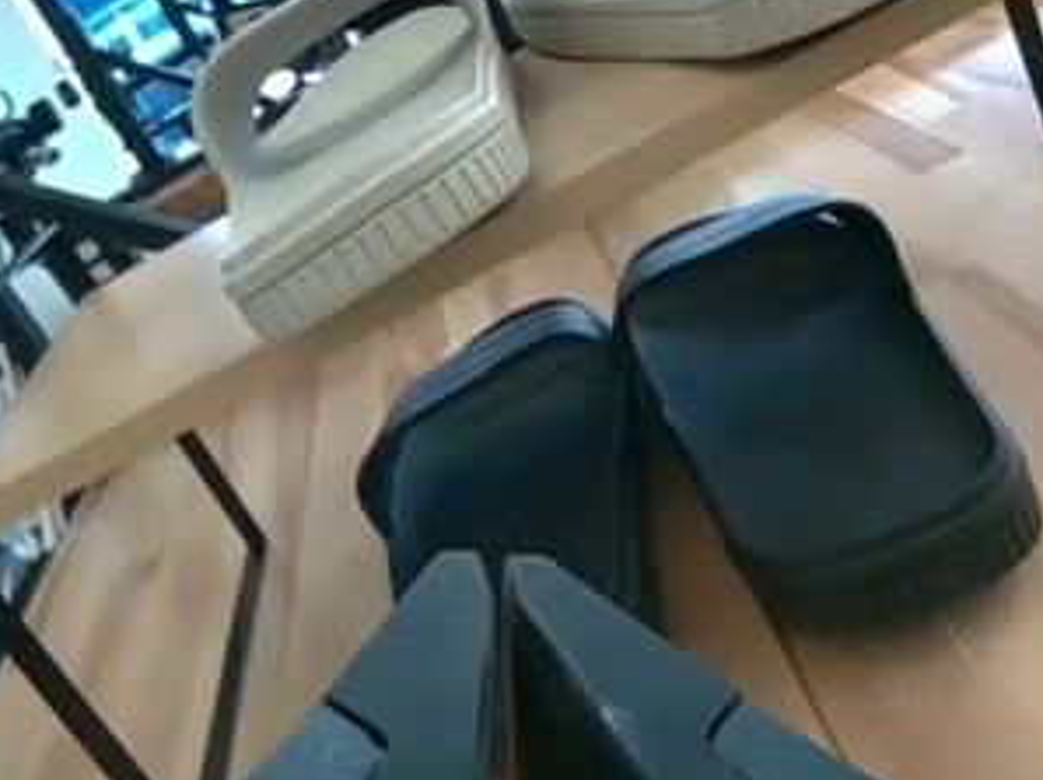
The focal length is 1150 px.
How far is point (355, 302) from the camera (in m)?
0.261
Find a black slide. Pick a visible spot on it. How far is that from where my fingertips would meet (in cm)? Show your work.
Where the fingertips would meet: at (525, 607), depth ≈ 10.9 cm
Black slide: at (848, 449), depth ≈ 33.7 cm
Ahead = object depth - fingertip depth = 33.7 - 10.9 = 22.8 cm
Right of the fingertips ≈ 11.8 cm
Down from the fingertips ≈ -0.8 cm
Distance = sqrt(ahead^2 + right^2 + down^2) = sqrt(22.8^2 + 11.8^2 + (-0.8)^2) = 25.7 cm
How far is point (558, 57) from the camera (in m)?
0.386
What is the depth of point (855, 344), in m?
0.375
